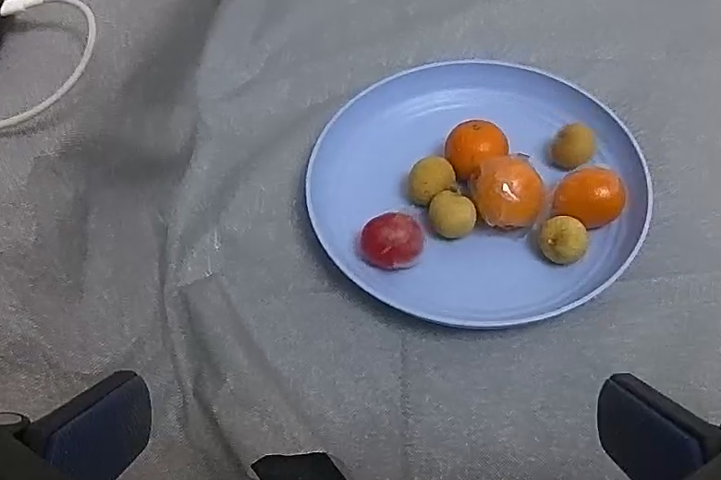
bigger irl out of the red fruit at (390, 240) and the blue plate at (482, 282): the blue plate
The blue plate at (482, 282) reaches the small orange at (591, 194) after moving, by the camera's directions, 6 cm to the right, 5 cm up and 0 cm back.
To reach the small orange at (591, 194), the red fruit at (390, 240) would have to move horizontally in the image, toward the right.
